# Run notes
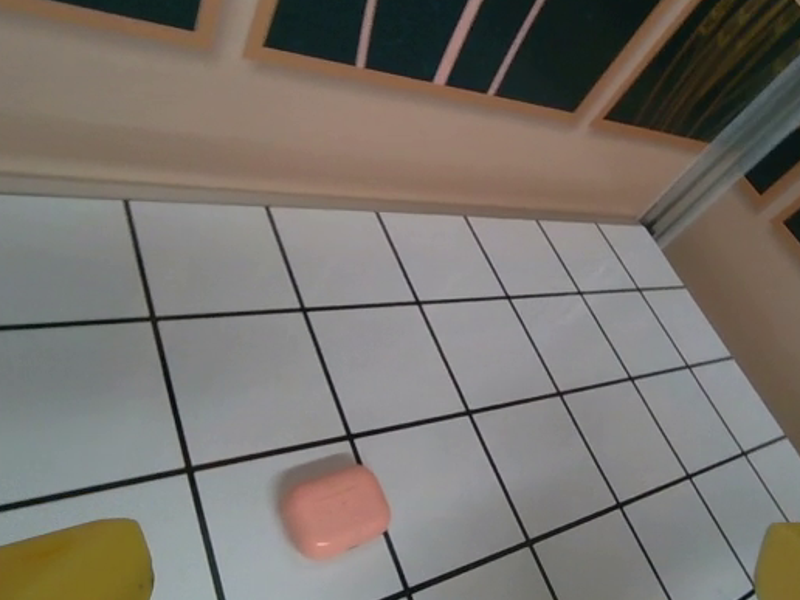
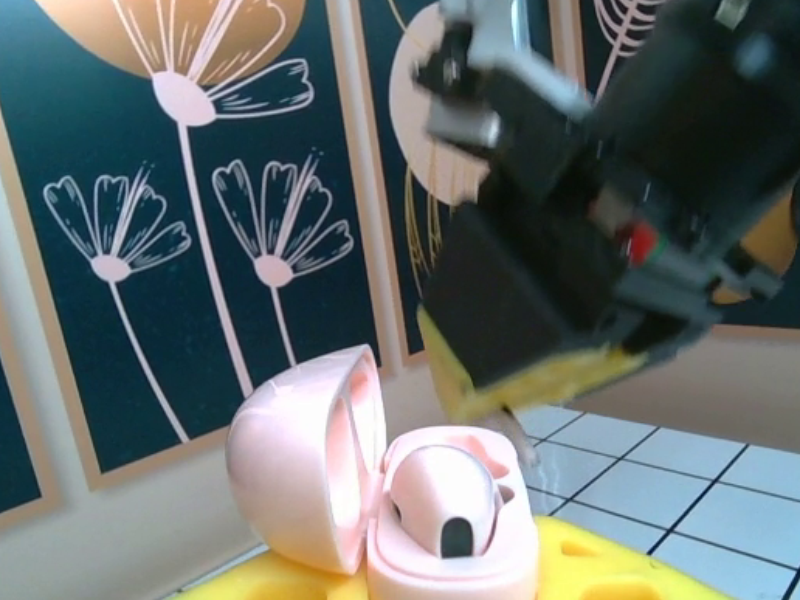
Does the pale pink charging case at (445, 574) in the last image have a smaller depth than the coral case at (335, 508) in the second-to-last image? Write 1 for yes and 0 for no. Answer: 1
